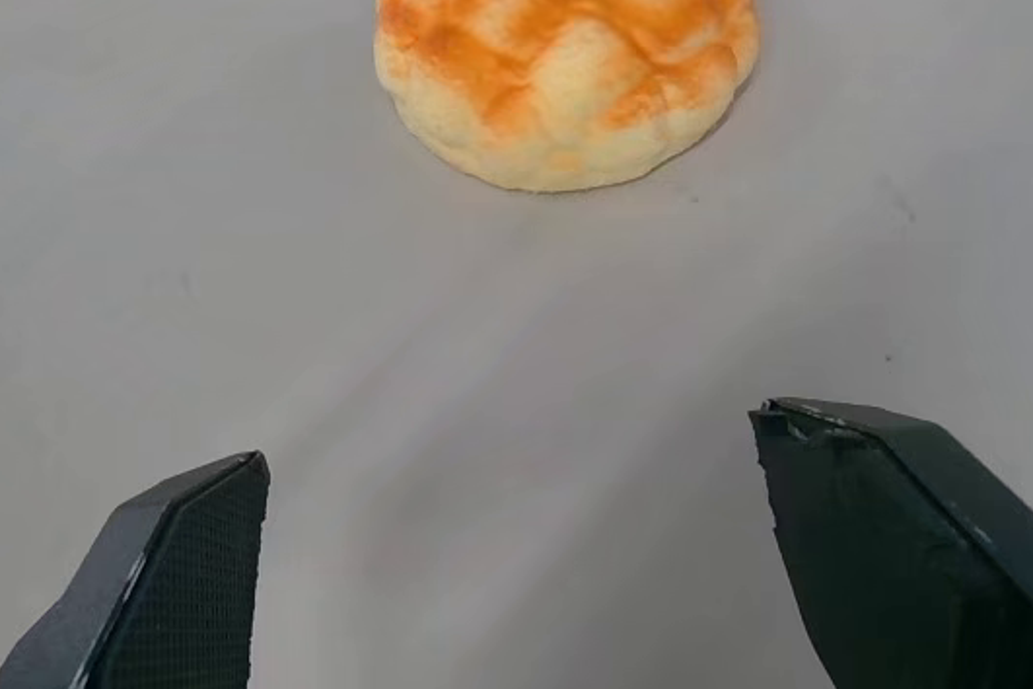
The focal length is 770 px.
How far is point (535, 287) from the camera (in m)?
0.181
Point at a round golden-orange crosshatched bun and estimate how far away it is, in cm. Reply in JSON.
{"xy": [555, 57], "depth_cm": 18.4}
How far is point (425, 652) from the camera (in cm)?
14.3
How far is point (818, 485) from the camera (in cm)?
8.4
